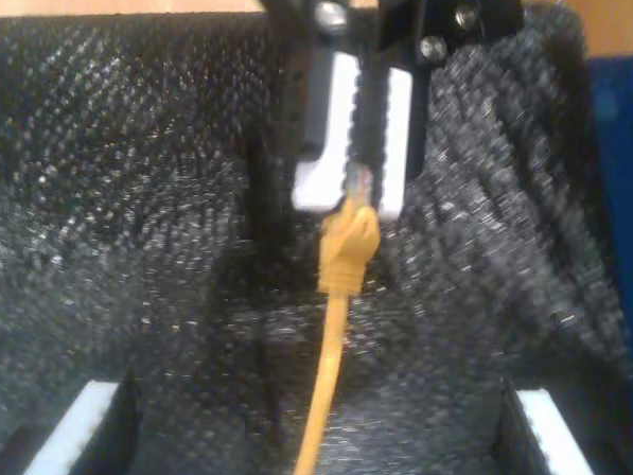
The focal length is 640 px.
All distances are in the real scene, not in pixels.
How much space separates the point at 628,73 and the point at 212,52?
351mm

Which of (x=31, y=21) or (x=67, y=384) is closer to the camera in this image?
(x=67, y=384)

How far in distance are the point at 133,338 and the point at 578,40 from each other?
1.361ft

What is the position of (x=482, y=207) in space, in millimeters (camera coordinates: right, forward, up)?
(125, 484, 23)

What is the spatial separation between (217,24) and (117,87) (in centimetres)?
9.0

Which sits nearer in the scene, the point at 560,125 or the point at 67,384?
the point at 67,384

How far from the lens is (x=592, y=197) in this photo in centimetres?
49.2

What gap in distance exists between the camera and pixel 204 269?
1.506 ft

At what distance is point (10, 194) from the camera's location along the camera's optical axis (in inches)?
18.16

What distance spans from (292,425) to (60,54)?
31.8 centimetres

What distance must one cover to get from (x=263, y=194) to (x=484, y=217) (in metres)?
0.165

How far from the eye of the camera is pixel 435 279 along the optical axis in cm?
47.1

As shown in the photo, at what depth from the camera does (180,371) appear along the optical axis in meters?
0.442

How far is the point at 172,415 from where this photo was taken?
43.5cm

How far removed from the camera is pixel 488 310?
18.43 inches

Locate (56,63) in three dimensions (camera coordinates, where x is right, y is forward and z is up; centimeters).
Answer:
(-19.2, 48.2, 12.9)

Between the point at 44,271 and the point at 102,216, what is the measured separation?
0.054 metres

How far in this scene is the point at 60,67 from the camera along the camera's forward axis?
48.1 cm

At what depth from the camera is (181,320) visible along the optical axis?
1.476 ft

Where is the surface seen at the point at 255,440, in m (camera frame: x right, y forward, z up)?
(-0.041, 0.435, -0.136)
